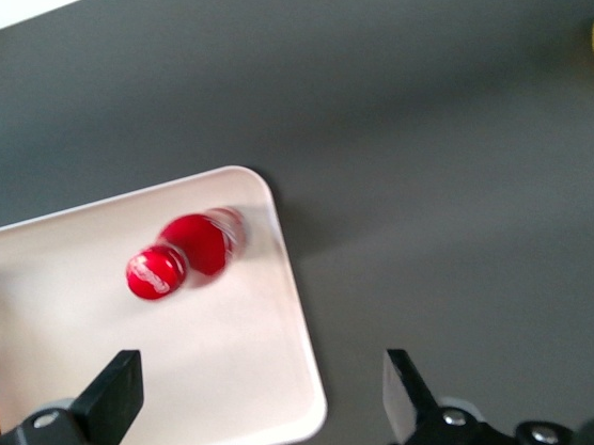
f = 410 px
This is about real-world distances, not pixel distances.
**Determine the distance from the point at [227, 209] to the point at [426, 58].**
The point at [227, 209] and the point at [426, 58] are 0.229 m apart.

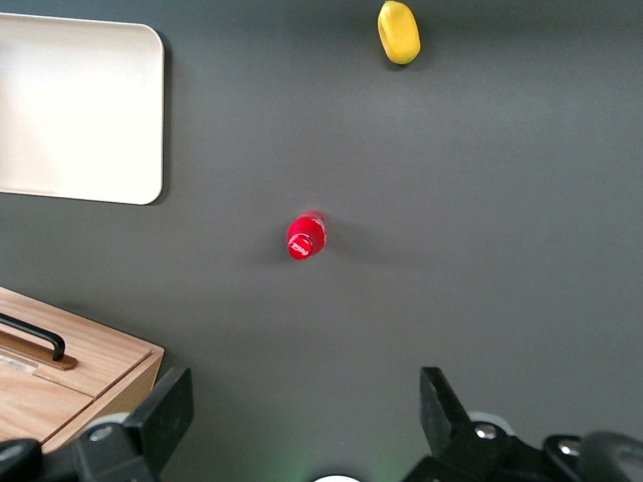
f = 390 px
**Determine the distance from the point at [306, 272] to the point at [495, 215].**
The point at [306, 272] and the point at [495, 215] are 0.310 m apart.

